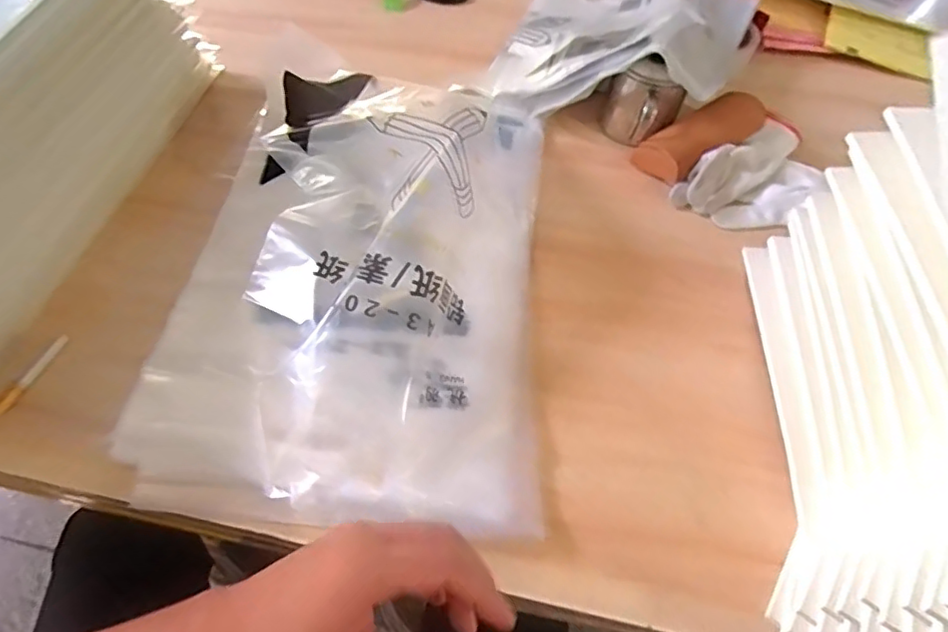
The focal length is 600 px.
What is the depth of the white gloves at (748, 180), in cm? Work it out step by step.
Edge pixels: (675, 207), (791, 130)
Actual size ~ 15.2 cm
Size in pixels = sqrt((791 - 675)**2 + (207 - 130)**2) = 139 px
Distance = focal length * actual size / size in pixels = 600 * 15.2 / 139 = 65.6 cm
